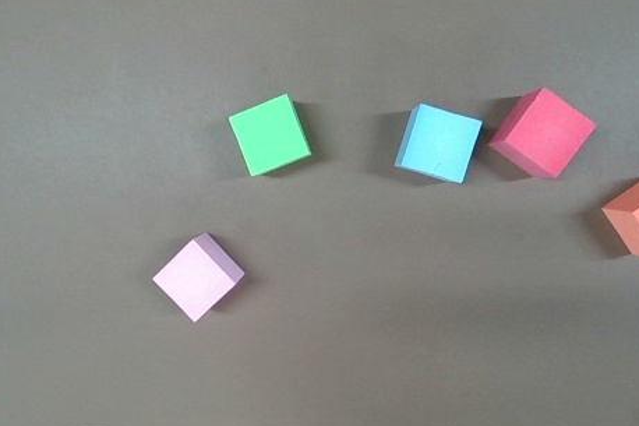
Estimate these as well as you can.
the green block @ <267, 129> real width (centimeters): 6.0
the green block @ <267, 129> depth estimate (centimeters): 51.2
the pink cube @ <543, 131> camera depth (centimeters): 50.0
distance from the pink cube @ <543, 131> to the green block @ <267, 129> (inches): 10.1
